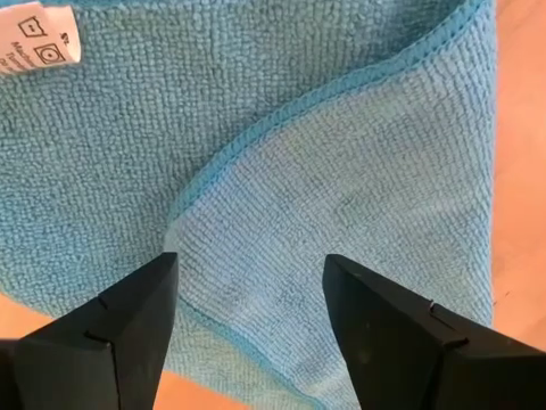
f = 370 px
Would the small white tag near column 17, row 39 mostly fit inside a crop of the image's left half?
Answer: Yes
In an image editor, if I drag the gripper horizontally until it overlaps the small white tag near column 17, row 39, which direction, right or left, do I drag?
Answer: Left
